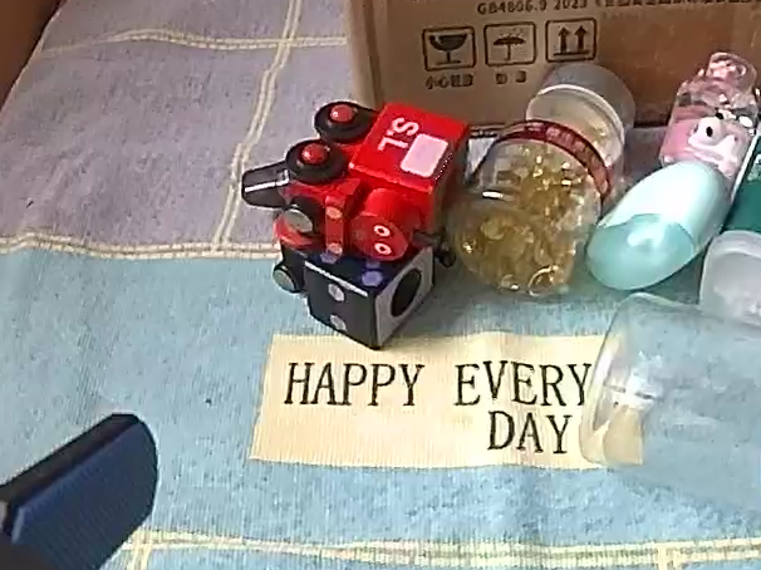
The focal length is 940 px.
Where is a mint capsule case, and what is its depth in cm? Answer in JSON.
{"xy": [657, 227], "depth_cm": 28.8}
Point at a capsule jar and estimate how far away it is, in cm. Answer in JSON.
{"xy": [538, 190], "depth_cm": 31.3}
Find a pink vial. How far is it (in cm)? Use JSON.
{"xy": [713, 114], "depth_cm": 34.7}
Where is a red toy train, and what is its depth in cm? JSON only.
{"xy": [368, 202], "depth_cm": 28.9}
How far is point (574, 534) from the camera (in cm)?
25.1
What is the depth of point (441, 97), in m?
0.380
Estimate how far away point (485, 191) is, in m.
0.311
